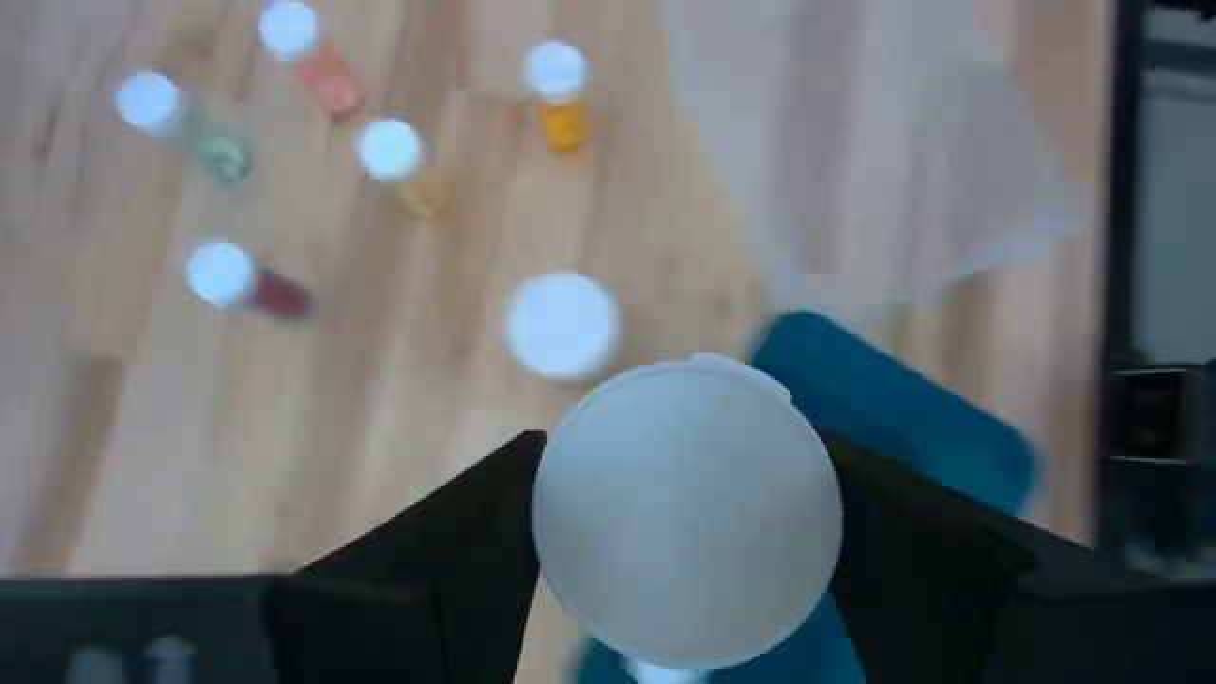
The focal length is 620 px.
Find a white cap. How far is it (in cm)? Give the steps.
Location: (563, 312)
Endpoints: (506, 327), (622, 327)
Size in the image = 622 - 506 = 116 px
Real size ≈ 4.7 cm
Depth = focal length × real size / size in the image = 620 × 4.7 / 116 = 25.1 cm
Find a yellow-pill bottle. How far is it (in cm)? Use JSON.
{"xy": [555, 65], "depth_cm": 27.5}
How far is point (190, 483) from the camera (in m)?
0.307
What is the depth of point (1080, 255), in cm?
32.7
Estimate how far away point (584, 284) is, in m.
0.254
